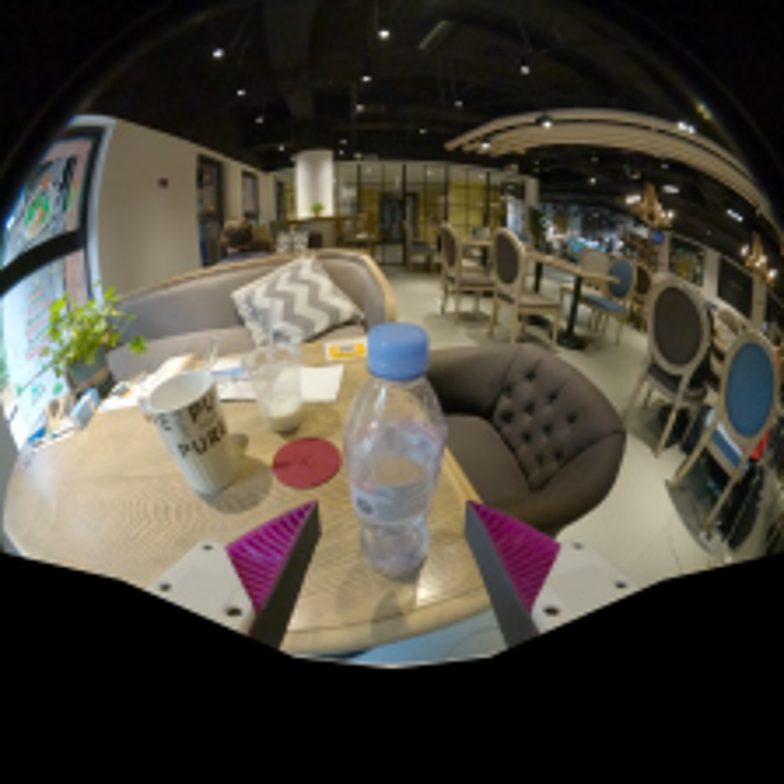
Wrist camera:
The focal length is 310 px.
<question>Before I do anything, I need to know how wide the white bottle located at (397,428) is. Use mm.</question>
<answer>55 millimetres.</answer>
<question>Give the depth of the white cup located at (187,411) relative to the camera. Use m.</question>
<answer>0.254 metres.</answer>
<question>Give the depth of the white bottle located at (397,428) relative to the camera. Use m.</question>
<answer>0.164 metres.</answer>
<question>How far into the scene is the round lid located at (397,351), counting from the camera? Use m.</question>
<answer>0.154 metres.</answer>
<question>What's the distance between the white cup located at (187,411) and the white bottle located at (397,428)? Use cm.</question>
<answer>22.7 centimetres.</answer>
